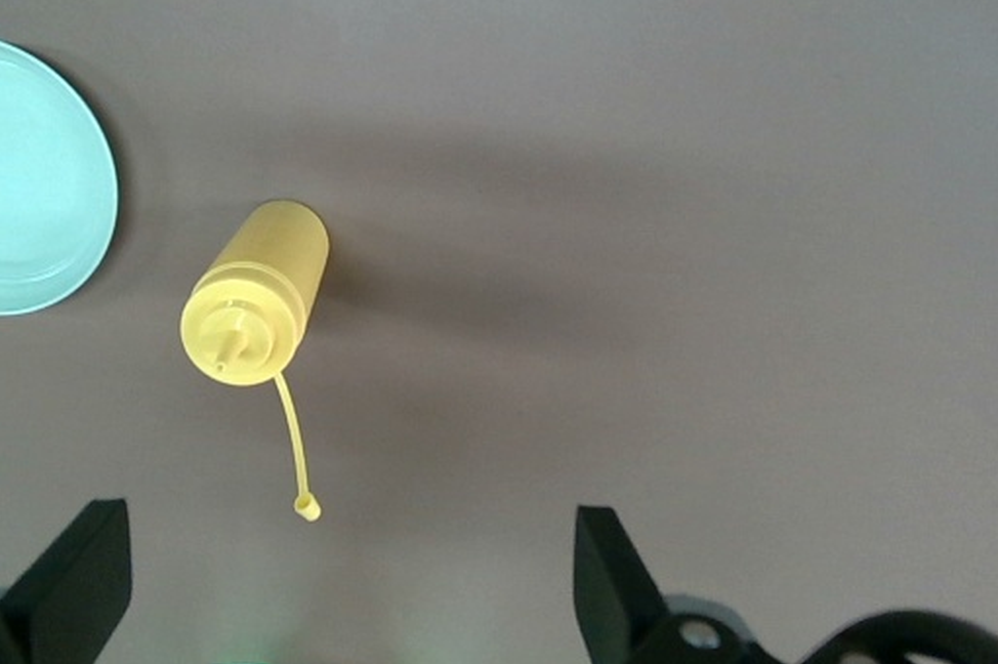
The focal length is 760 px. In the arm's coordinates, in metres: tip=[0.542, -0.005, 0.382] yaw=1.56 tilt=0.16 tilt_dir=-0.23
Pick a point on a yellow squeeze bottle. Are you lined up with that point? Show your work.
Yellow squeeze bottle: pixel (245, 315)
Going straight down, the gripper lands at: (406, 182)
Offset right in the picture: about -0.078 m
Offset up in the picture: about -0.036 m
Picture right, in the arm's axes = (cos(yaw), sin(yaw)) = (cos(1.56), sin(1.56)) = (0.011, 1.000)
Picture up, in the arm's axes = (-sin(yaw), cos(yaw)) = (-1.000, 0.011)
Move = offset right * picture right + offset up * picture up = -0.078 * (0.011, 1.000) + (-0.036) * (-1.000, 0.011) = (0.035, -0.078) m
New position = tip + move = (0.542, -0.005) + (0.035, -0.078) = (0.577, -0.083) m
Length of the move = sqrt(0.035^2 + (-0.078)^2) = 0.085 m
Lined up (within 0.02 m)? 0.085 >= 0.02, so no
